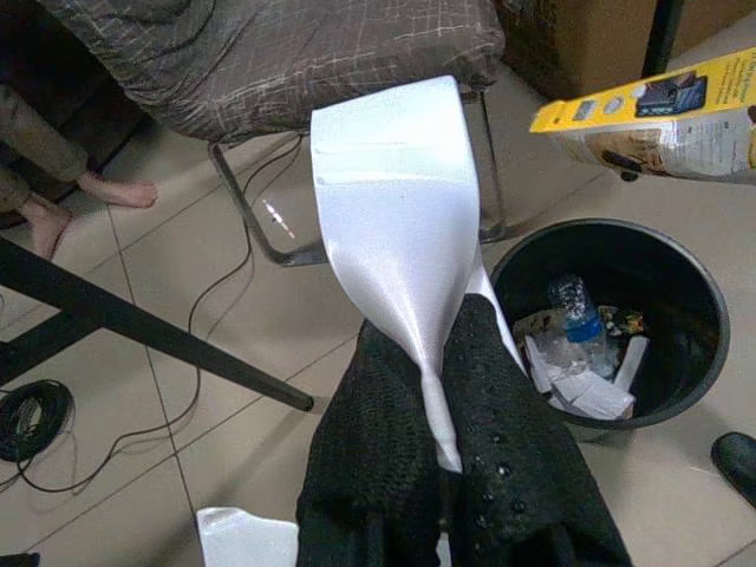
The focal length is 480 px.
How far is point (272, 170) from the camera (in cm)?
107.0
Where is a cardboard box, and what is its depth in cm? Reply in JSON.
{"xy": [573, 47], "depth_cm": 80.1}
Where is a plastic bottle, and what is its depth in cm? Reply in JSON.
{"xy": [568, 294], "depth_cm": 63.0}
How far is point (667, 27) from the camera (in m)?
0.596
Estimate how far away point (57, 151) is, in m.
1.028
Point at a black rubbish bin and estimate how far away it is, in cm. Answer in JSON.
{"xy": [665, 288], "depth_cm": 57.0}
